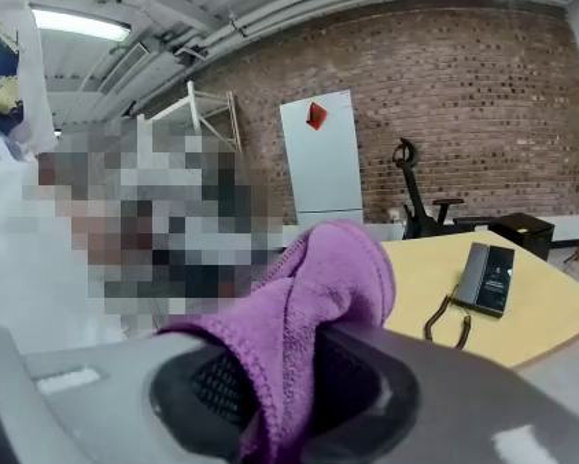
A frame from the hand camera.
Checking: how far is the point at [331, 55] from the point at [210, 40] in meters? Round it. Reply in plain English.
Answer: About 1.2 m.
How far does the camera sit from the point at [148, 67] in meters? Round it. Reply in plain English.
Answer: Roughly 1.7 m from the viewpoint.
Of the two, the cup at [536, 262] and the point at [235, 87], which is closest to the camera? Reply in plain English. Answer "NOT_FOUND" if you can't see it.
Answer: NOT_FOUND
